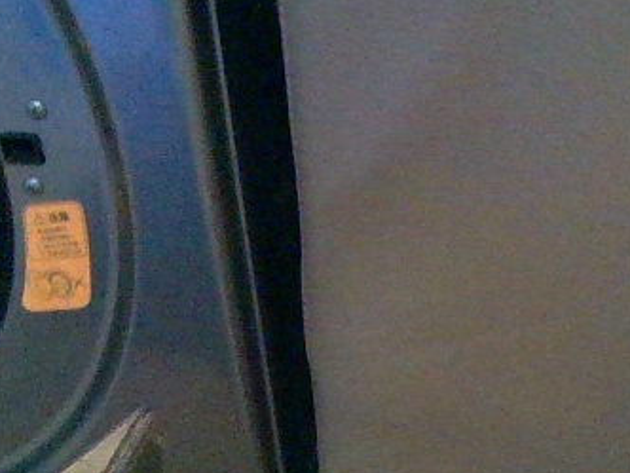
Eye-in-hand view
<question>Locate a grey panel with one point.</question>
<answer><585, 223></answer>
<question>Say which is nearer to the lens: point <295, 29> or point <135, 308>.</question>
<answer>Point <295, 29>.</answer>
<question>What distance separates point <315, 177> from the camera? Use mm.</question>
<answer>302 millimetres.</answer>
